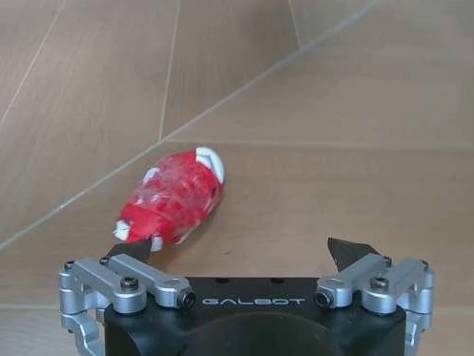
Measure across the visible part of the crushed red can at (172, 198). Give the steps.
True size ≈ 5.1 cm
Opposite edges: (142, 179), (204, 220)
Size in the image = √((204 - 142)² + (220 - 179)²) = 74 px
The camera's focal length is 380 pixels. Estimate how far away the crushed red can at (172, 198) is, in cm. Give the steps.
Depth = focal length × true size / size in the image = 380 × 5.1 / 74 = 26.2 cm
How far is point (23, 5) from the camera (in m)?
0.462
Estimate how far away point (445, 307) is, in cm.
23.7
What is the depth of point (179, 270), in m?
0.249
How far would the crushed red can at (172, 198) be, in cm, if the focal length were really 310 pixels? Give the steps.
Depth = focal length × true size / size in the image = 310 × 5.1 / 74 = 21.4 cm
